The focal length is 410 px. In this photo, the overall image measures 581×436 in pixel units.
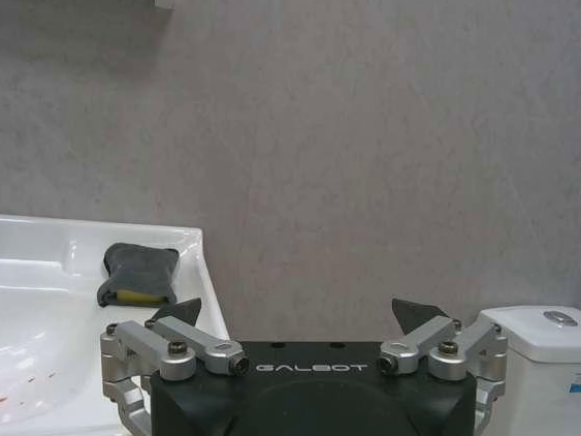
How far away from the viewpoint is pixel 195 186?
72.4 centimetres

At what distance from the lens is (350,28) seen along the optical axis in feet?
2.432

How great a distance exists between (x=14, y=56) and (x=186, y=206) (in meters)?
0.348

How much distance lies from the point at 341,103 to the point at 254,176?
0.708ft

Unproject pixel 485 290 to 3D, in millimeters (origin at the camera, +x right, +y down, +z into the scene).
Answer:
(470, 175, 986)

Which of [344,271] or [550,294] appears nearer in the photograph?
[344,271]

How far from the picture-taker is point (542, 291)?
3.413ft

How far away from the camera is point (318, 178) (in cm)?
79.2

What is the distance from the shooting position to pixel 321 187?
0.798 m

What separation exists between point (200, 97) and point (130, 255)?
29.2 cm

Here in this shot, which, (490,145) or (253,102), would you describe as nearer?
(253,102)

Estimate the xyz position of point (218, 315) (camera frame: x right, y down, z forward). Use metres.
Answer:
(-0.086, 0.116, 0.479)

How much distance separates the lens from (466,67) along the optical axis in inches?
32.76

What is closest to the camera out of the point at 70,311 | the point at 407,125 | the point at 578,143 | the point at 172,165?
the point at 70,311

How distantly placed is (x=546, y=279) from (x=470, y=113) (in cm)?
49.5

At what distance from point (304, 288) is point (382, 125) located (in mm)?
366

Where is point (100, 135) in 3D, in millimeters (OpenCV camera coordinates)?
(-315, -136, 655)

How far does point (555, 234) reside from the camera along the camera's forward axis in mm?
1011

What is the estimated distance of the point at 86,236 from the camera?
2.162ft

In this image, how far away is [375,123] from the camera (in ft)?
2.625

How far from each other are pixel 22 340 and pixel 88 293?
0.330 ft

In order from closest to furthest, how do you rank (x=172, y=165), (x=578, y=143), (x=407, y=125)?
(x=172, y=165)
(x=407, y=125)
(x=578, y=143)
